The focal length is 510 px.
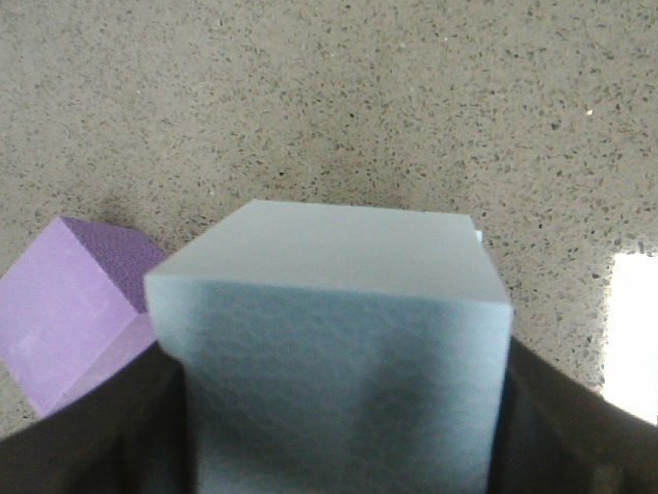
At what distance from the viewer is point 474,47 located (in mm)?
240

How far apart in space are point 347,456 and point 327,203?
6.69 inches

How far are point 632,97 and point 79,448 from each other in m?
0.241

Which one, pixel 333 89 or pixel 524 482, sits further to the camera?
pixel 333 89

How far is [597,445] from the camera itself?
6.7 cm

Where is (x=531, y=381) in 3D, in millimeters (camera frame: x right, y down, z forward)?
(33, 22, 85)

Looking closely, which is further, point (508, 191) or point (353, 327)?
point (508, 191)

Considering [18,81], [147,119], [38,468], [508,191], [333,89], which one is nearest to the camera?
[38,468]

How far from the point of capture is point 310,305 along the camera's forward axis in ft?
0.269

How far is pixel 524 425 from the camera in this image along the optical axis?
8.0 cm

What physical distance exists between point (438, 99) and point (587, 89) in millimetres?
65

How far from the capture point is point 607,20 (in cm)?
22.5

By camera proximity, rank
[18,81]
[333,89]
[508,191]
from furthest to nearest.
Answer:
[18,81] > [333,89] > [508,191]

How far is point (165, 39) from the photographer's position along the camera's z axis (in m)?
0.288

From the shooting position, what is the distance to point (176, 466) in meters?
0.090

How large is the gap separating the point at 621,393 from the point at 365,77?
0.180 meters

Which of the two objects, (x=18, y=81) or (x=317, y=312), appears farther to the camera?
(x=18, y=81)

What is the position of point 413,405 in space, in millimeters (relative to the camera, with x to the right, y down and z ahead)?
(14, 26, 86)

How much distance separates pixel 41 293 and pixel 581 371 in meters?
0.225

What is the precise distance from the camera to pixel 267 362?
0.086 m

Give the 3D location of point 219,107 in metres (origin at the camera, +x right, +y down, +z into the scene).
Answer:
(-0.059, -0.075, 0.273)

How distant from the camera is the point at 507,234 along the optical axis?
0.742 feet

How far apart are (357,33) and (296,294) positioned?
0.693 ft
